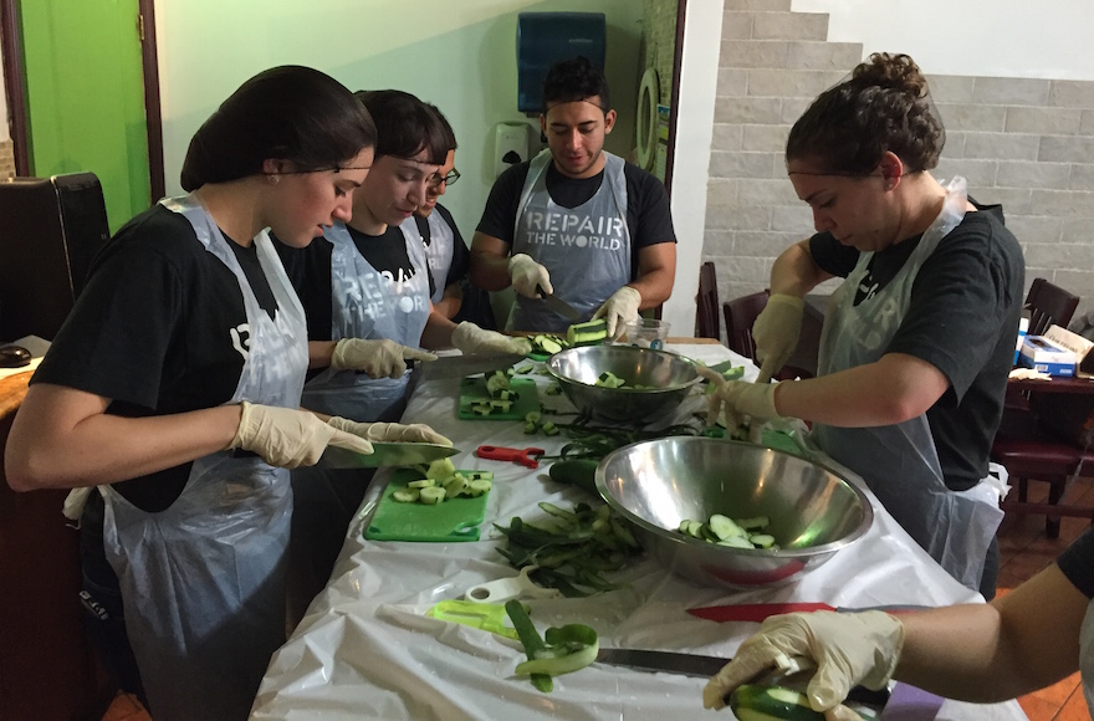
The z-distance from the camera to the latex glove at pixel [817, 643] is 117 cm.
The distance of the latex glove at pixel [817, 643] from the kitchen knife at pixel [704, 668] is about 14 cm.
A string stretched from the spot at pixel [193, 568] to the stainless steel mixing bowl at pixel [731, 494] would measure 75 cm.
The distance from the spot at pixel [14, 558] to the spot at pixel [706, 608] is 121 cm.
Along the camera's viewing axis, the stainless steel mixing bowl at pixel [731, 494] is 163 cm out.
Between the spot at pixel [193, 568] and the kitchen knife at pixel [704, 668], the one that comes first in depth is the kitchen knife at pixel [704, 668].
